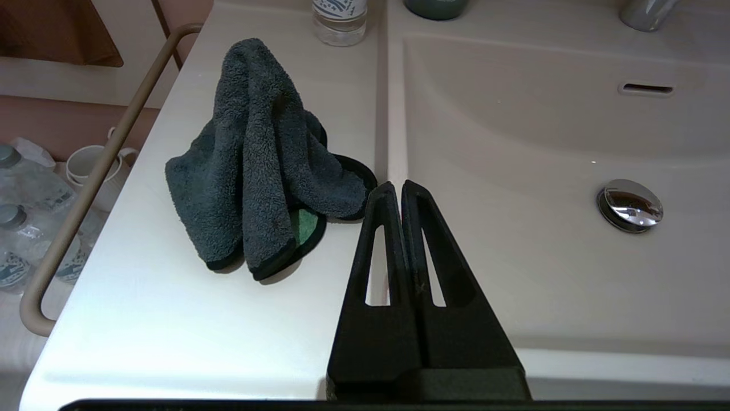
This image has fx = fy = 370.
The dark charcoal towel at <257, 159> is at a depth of 234mm.
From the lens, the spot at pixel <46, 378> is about 224mm away.
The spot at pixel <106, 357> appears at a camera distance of 233mm.
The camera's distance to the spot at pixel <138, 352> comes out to 237mm.
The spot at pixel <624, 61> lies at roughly 367mm from the camera.
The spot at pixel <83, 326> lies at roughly 243mm from the camera.
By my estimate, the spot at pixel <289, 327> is 254mm from the camera.
